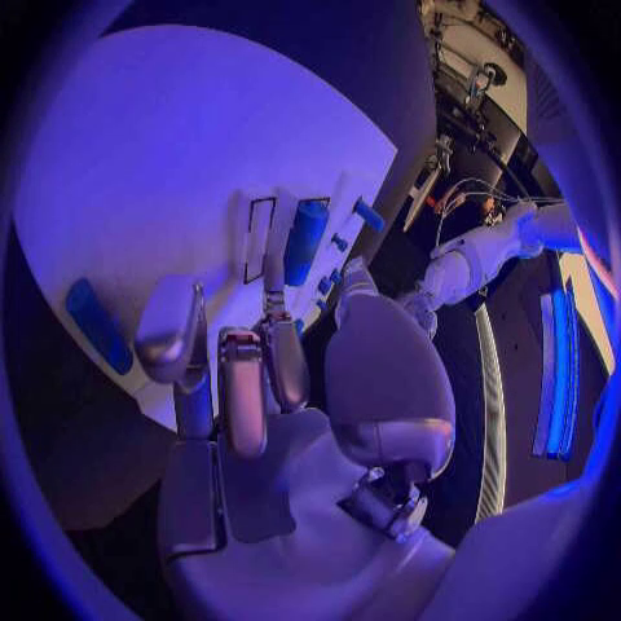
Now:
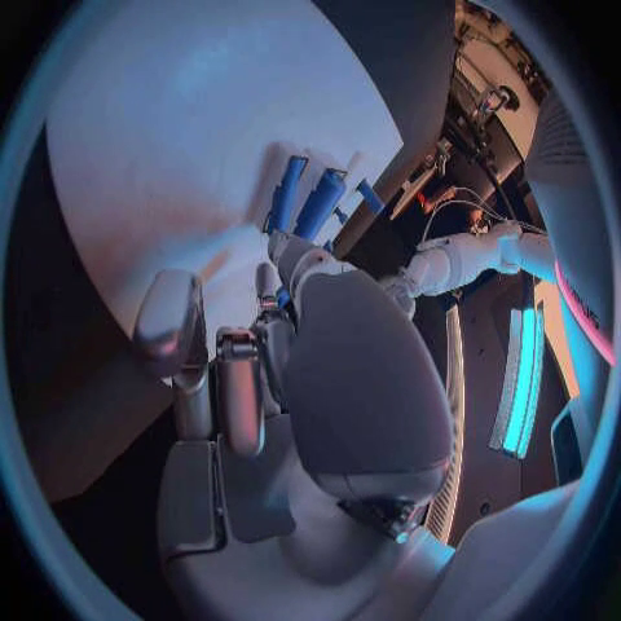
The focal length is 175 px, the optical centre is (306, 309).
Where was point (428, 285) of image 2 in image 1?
[448, 293]
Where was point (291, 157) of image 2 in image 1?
[253, 201]
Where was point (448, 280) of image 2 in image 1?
[469, 281]
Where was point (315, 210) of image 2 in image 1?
[297, 248]
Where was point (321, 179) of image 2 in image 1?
[297, 214]
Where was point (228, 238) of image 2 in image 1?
[212, 294]
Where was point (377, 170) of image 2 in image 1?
[374, 185]
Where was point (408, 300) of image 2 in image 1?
[428, 316]
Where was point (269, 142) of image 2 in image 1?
[229, 192]
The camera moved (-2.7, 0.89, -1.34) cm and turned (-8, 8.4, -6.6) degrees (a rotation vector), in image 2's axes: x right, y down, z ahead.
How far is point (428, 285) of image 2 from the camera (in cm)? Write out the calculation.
In image 1: (448, 293)
Lens distortion: too large to triangulate
Depth by eye ≈ 35.0 cm
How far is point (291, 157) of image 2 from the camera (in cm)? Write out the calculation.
In image 1: (253, 201)
Lens distortion: too large to triangulate
Depth by eye ≈ 9.1 cm
